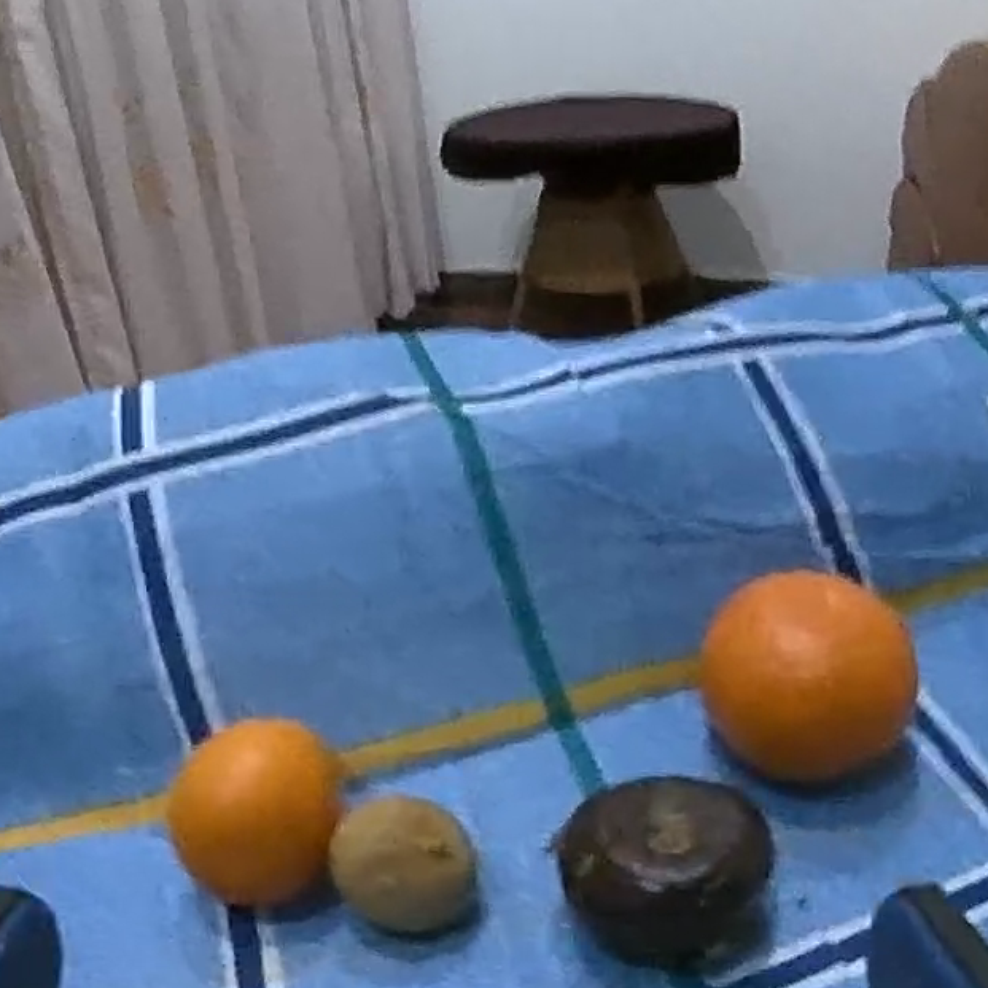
When handing tools across in bottom-to-top image order, which of the dark brown fruit @ <661, 861> or the orange @ <810, 681> passes over last?
A) the dark brown fruit
B) the orange
B

Suppose a gust pushed the orange @ <810, 681> leftward in the camera's view. Would that bring it nearer to the dark brown fruit @ <661, 861> side to side?
A) no
B) yes
B

From the viewpoint of someone facing the lens, which side is the dark brown fruit @ <661, 861> on when compared to the orange @ <810, 681>, left or right?
A) left
B) right
B

